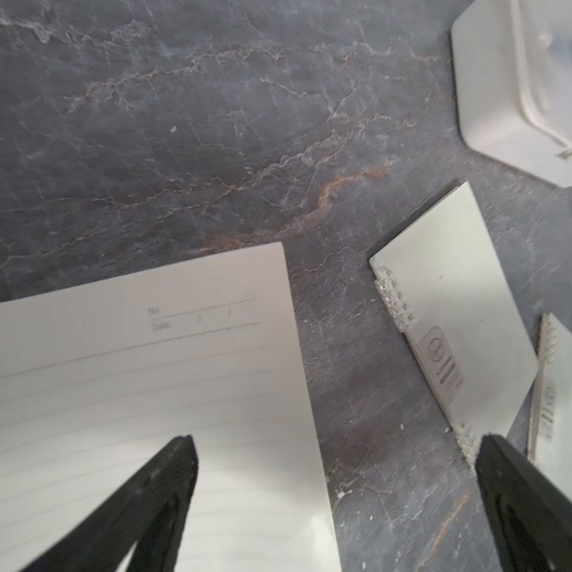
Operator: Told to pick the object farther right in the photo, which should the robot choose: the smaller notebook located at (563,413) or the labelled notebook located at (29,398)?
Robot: the smaller notebook
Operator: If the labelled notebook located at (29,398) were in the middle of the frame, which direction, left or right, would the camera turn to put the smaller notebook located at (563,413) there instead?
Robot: right
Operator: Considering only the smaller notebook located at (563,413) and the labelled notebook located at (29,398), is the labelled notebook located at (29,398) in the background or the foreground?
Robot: the foreground
